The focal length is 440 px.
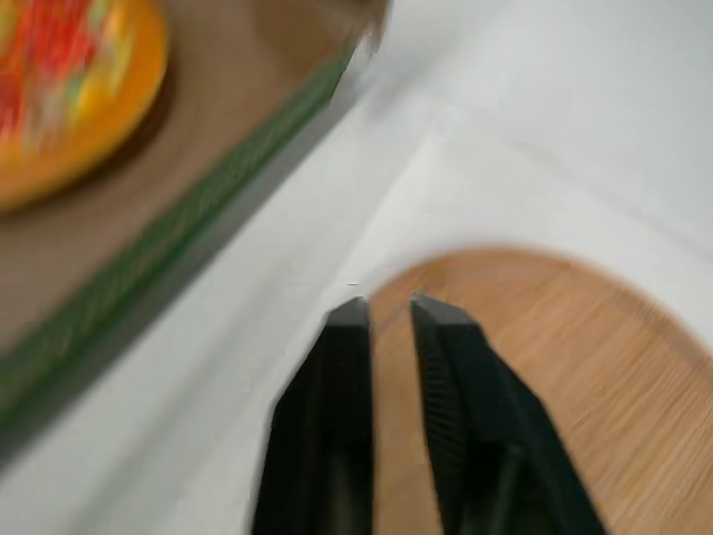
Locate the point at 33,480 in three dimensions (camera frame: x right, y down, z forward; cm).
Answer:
(-12.1, 8.0, 16.4)

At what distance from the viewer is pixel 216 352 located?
7.49 inches

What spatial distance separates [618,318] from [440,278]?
0.094 metres

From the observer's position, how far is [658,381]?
0.682 ft

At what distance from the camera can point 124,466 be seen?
0.558 ft

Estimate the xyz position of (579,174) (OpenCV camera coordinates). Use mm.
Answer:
(128, -54, 248)

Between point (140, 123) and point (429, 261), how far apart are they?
14.8 centimetres

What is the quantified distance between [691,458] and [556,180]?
0.149 meters

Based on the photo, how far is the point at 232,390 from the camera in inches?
7.32

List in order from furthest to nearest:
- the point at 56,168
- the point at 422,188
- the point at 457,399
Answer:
the point at 422,188
the point at 56,168
the point at 457,399

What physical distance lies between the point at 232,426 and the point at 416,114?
7.35 inches

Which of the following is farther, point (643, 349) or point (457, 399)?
point (643, 349)

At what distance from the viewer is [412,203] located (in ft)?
0.741

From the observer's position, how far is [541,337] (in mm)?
207

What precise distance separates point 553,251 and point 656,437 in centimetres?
9.8

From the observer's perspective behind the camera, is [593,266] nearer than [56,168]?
No

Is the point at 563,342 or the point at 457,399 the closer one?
the point at 457,399

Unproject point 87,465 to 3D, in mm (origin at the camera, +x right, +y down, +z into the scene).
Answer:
(-104, 76, 168)

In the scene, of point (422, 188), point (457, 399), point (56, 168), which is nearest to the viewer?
point (457, 399)

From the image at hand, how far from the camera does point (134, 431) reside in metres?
0.175

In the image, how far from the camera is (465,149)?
9.56 inches

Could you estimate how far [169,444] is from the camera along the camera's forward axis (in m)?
0.175

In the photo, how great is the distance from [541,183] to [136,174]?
205 mm
